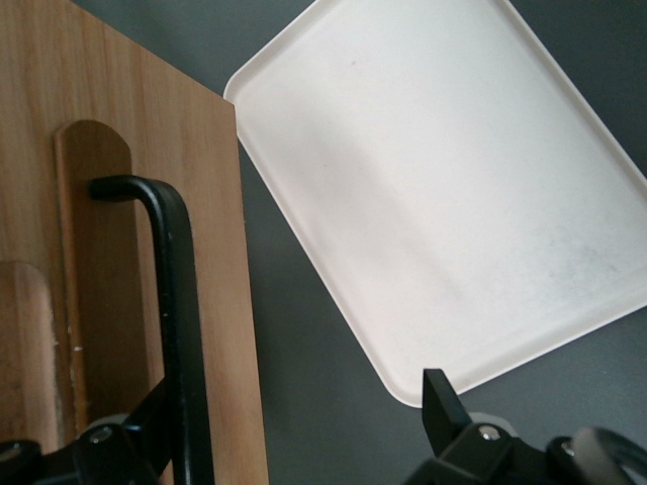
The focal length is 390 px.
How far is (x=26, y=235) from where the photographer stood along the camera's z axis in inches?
4.70

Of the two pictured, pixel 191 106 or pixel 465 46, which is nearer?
pixel 191 106

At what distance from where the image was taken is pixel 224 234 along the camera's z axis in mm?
211

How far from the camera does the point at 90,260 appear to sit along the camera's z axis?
133mm

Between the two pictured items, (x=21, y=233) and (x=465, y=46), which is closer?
(x=21, y=233)

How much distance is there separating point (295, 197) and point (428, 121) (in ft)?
0.482

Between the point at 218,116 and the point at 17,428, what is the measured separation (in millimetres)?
168

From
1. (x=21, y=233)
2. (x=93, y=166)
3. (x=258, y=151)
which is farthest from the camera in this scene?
(x=258, y=151)

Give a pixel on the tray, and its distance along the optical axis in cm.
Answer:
(435, 191), 35.5 cm

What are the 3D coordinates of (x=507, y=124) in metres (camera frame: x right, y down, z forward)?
(0.155, -0.102, 0.333)

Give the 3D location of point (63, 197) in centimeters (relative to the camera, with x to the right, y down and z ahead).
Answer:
(-8.8, -1.5, 12.8)

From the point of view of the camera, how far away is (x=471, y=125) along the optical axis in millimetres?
343

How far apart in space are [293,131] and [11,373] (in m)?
0.326

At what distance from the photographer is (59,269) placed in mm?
126

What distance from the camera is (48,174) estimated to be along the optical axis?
5.02 inches

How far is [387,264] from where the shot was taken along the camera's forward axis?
0.371 m

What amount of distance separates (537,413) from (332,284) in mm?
215

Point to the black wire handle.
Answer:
[172,303]

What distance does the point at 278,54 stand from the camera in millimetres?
399
